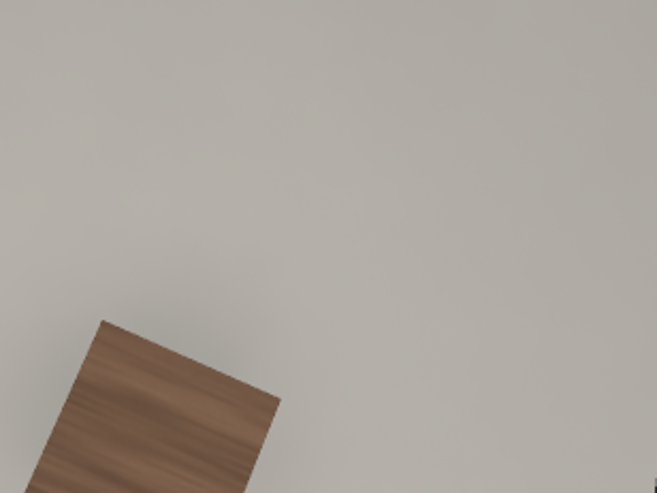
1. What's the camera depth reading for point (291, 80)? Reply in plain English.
The camera is 24.5cm from point (291, 80).
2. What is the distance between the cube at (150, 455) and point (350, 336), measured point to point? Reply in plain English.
7.9cm
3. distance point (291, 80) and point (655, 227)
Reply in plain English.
approx 12.0cm
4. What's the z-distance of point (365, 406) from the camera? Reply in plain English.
Estimated at 24.0cm.
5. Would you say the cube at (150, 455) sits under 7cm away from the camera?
Nope.
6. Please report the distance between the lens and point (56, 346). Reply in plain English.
That's 21.8cm.
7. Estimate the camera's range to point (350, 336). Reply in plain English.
It's about 24.1cm away.
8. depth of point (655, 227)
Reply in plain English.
Estimated at 27.1cm.
